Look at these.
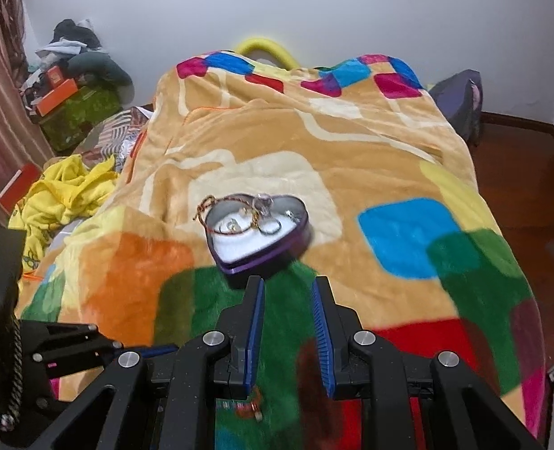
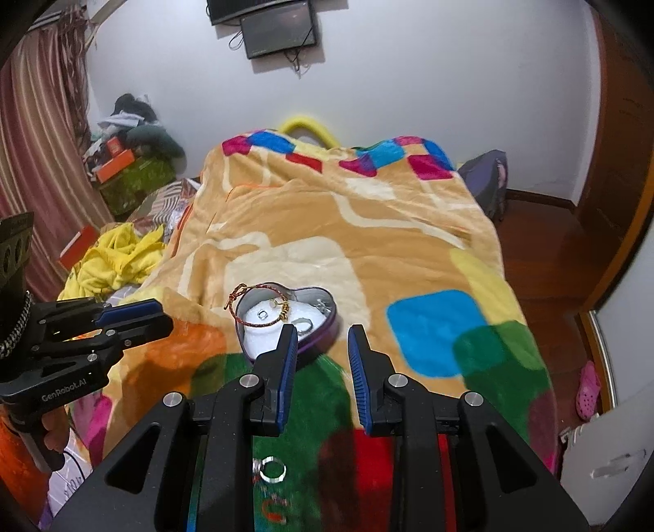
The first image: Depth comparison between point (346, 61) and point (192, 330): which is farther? point (346, 61)
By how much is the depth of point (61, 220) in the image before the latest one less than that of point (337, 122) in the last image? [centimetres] 71.0 cm
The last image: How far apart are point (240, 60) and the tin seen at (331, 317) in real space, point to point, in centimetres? 154.1 cm
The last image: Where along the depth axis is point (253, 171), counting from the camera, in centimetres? 60.3 cm
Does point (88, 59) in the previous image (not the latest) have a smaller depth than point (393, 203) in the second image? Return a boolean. false
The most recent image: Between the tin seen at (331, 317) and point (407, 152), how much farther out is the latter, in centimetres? 41.2 cm
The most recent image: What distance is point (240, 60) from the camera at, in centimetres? 101.8 cm
